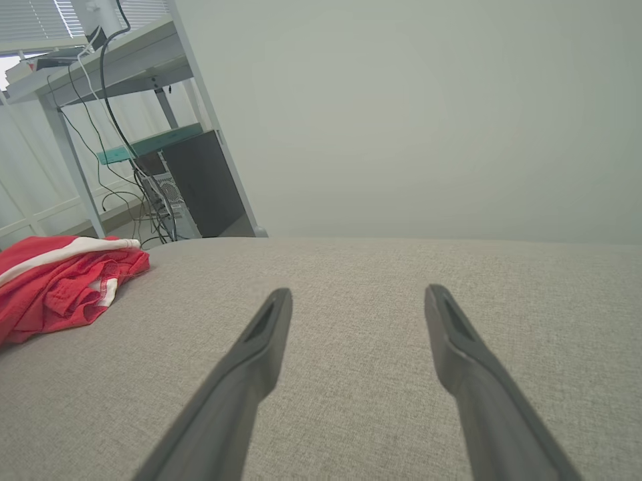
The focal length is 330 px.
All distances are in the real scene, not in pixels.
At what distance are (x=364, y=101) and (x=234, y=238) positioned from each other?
1.137 ft

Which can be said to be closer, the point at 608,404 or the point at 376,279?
the point at 608,404

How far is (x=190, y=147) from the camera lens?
1587 mm

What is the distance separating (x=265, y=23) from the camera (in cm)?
65.7

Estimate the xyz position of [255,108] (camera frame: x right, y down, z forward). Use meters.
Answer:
(-0.140, -0.286, 0.761)

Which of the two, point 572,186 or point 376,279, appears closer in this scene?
point 376,279

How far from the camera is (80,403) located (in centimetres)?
26.0

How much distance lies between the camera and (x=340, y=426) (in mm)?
179

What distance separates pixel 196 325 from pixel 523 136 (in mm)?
548

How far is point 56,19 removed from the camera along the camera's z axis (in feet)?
7.259

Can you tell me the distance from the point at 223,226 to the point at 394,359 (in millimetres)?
1651

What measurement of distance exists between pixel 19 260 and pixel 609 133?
0.793m

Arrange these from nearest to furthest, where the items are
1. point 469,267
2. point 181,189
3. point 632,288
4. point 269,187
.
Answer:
point 632,288 → point 469,267 → point 269,187 → point 181,189

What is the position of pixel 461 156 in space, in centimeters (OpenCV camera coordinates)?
(25.1, -15.0, 58.2)

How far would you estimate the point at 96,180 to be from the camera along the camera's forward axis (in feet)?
7.400

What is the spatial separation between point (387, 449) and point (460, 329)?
11.3 centimetres

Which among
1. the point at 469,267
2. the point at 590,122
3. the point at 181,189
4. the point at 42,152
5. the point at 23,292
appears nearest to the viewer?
the point at 469,267

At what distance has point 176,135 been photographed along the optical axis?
150.2 cm

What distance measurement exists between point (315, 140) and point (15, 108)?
220.5 centimetres

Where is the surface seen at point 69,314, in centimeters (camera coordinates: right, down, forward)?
(-28.0, 8.4, 38.4)

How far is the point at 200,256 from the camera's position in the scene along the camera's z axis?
1.612 feet

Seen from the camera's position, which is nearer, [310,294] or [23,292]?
[310,294]

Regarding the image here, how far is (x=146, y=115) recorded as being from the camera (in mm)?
2605
